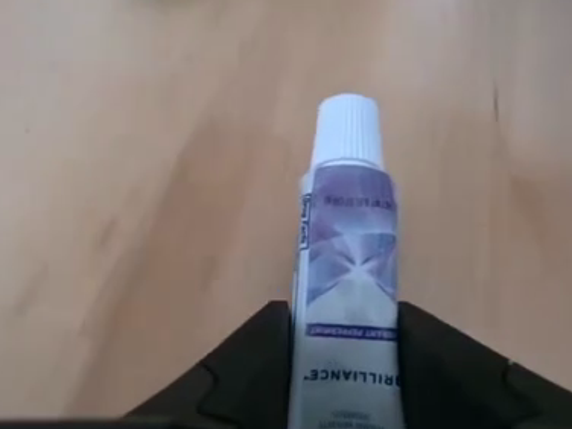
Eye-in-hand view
Check whether the small white purple-printed toothpaste tube located at (341, 253) lies at a greater depth than the point at (484, 139).
(A) No (B) Yes
(A)
which is nearer, the point at (498, 235) or the point at (381, 303)
(A) the point at (381, 303) (B) the point at (498, 235)
(A)
The point at (534, 359) — depth?
(A) 36 millimetres (B) 66 millimetres (C) 121 millimetres (D) 20 millimetres
(C)
Is distance camera to the point at (496, 34) smaller than 83 millimetres?
(A) Yes (B) No
(B)
